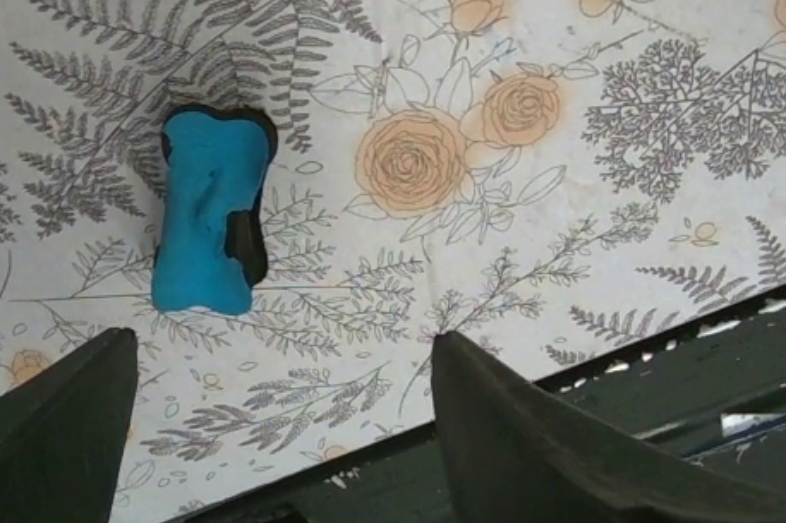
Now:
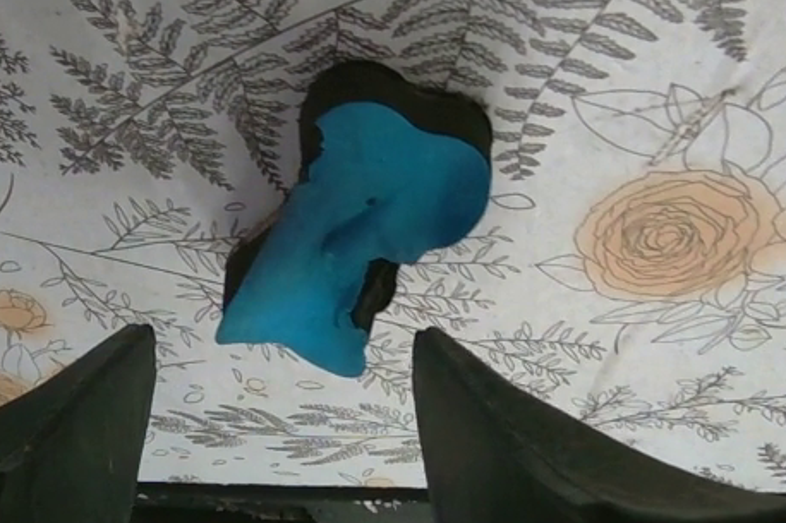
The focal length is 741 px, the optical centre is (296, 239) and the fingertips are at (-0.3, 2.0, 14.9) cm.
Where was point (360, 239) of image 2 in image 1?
[214, 199]
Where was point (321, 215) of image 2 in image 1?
[187, 189]
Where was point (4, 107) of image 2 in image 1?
out of view
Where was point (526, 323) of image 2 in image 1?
[361, 257]
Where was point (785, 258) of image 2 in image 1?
[482, 153]
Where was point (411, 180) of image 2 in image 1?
[227, 152]
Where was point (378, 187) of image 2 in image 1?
[211, 163]
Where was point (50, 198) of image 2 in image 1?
[36, 261]
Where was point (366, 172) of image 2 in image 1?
[200, 155]
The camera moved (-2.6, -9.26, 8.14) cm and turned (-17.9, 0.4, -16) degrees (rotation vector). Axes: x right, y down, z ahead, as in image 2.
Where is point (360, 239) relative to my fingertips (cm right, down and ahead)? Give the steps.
Match in image 1: (214, 199)
Lens distortion: small
Without the rotation = (214, 199) rotated by (17.9, -0.4, 16) degrees = (252, -67)
Parallax in y = -67 − 239 = -306 px
Pixels from centre = -67 − 239 = -306 px
Depth = (focal length × move down − pixels from centre × move ahead) / parallax = (741 × (-9.26) − (-306) × 8.14) / (-306) = (-6861.66 − (-2490.84)) / (-306) = -4370.82 / (-306) = 14.3 cm
Right of the camera = (x − centre x) × depth / focal length = (360 − 296) × 14.3 / 741 = 1.2 cm
Down from the camera = (y − centre y) × depth / focal length = (239 − 239) × 14.3 / 741 = 0.0 cm
From the fingertips = (right, down, depth) − fingertips = (1.2, 0.0, 14.3) − (-0.3, 2.0, 14.9) = (1.5, -2.0, -0.6) cm
Would the fingertips close on that exact spot? maybe
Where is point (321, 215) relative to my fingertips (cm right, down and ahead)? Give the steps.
Match in image 1: (187, 189)
Lens distortion: small
Without the rotation = (187, 189) rotated by (17.9, -0.4, 16) degrees = (226, -86)
Parallax in y = -86 − 215 = -301 px
Pixels from centre = -86 − 239 = -325 px
Depth = (focal length × move down − pixels from centre × move ahead) / parallax = (741 × (-9.26) − (-325) × 8.14) / (-301) = (-6861.66 − (-2645.5)) / (-301) = -4216.16 / (-301) = 14.0 cm
Right of the camera = (x − centre x) × depth / focal length = (321 − 296) × 14.0 / 741 = 0.5 cm
Down from the camera = (y − centre y) × depth / focal length = (215 − 239) × 14.0 / 741 = -0.5 cm
From the fingertips = (right, down, depth) − fingertips = (0.5, -0.5, 14.0) − (-0.3, 2.0, 14.9) = (0.8, -2.5, -0.9) cm
Would the fingertips close on that exact spot? no
